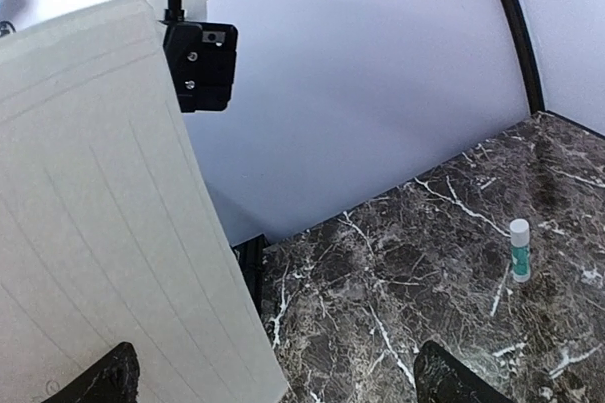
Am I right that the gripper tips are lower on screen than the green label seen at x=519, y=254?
yes
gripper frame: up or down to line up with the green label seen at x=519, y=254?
down
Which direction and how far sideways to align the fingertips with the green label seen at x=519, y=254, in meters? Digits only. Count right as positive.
+0.28
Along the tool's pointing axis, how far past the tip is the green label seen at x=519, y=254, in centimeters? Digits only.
20
